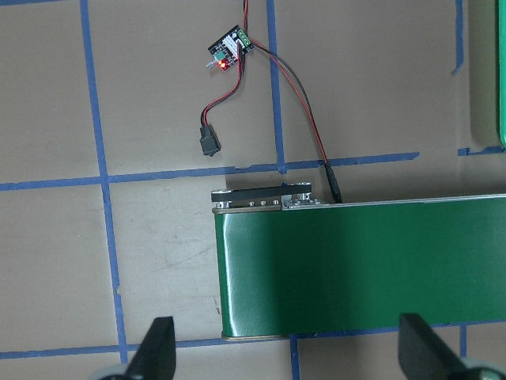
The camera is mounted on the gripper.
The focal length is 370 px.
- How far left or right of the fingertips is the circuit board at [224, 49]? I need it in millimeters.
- 55 millimeters left
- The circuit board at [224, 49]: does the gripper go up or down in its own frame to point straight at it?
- up
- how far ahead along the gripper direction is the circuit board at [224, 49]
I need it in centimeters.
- 33.7 centimeters
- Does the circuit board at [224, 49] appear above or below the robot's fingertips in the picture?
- above
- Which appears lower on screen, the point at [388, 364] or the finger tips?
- the point at [388, 364]
